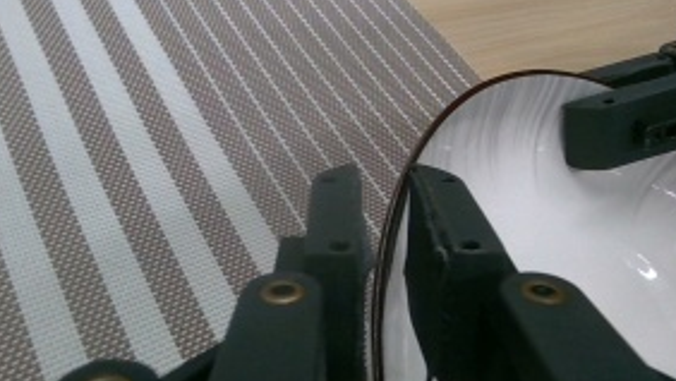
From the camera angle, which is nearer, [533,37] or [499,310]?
[499,310]

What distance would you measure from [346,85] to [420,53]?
0.057m

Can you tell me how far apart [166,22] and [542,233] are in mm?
184

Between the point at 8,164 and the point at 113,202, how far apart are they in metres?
0.037

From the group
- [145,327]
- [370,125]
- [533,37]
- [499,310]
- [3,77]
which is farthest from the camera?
[533,37]

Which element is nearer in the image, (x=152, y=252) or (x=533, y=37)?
(x=152, y=252)

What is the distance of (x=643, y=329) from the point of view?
181mm

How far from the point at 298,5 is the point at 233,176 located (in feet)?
0.398

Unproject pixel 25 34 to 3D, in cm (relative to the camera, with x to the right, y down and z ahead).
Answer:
(-12.7, -6.4, 20.8)

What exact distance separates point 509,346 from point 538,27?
0.317 metres

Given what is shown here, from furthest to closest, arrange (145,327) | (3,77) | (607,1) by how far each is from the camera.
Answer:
(607,1) → (3,77) → (145,327)

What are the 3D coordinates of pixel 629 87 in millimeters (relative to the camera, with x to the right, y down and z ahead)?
(89, -32, 159)

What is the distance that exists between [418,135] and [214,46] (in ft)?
0.334

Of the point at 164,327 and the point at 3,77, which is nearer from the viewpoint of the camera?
the point at 164,327

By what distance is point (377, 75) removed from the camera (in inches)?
10.11

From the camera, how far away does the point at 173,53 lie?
0.738ft

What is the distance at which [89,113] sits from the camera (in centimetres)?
19.4

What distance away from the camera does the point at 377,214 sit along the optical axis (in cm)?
20.6

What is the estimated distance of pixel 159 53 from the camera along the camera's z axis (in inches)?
8.76

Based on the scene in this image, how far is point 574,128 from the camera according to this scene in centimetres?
16.1

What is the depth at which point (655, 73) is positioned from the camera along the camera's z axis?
6.61 inches

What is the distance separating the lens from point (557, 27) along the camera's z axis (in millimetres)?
342

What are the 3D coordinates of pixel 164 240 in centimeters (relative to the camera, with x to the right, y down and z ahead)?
(-5.8, 1.7, 17.3)
